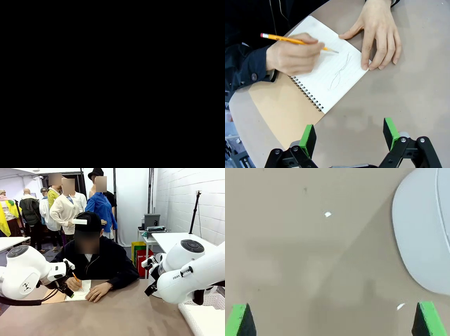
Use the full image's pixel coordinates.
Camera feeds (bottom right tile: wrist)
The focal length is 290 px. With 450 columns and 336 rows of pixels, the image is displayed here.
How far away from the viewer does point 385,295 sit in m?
0.26

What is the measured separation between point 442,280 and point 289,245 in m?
0.13

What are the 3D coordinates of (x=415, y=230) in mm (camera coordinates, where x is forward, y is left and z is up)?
(221, -62, 17)

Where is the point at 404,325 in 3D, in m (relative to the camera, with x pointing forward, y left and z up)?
(0.262, -0.062, -0.070)

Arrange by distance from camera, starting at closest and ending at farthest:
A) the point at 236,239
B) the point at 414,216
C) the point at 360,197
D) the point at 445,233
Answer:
the point at 445,233, the point at 414,216, the point at 236,239, the point at 360,197

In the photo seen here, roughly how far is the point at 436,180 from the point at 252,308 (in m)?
0.18

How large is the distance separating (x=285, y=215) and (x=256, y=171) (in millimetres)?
49

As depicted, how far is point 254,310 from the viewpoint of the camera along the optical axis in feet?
0.79

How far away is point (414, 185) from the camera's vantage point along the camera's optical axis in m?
0.22

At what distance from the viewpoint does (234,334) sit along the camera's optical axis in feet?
0.39

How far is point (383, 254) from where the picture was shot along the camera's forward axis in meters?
0.26

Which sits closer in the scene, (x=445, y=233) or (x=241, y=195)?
(x=445, y=233)

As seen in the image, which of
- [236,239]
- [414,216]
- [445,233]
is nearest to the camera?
[445,233]

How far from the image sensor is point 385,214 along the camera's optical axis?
0.867ft

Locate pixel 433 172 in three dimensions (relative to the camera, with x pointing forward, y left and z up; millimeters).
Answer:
(195, -70, 58)

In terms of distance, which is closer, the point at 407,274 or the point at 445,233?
the point at 445,233

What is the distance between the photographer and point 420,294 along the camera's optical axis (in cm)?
26.6

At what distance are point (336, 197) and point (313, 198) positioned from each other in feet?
0.07

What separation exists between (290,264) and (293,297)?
3.0 centimetres

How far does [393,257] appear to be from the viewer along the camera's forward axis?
26.3 centimetres

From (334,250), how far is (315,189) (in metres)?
0.06

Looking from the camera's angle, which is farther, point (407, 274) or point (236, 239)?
point (407, 274)

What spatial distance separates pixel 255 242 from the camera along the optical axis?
0.24 m
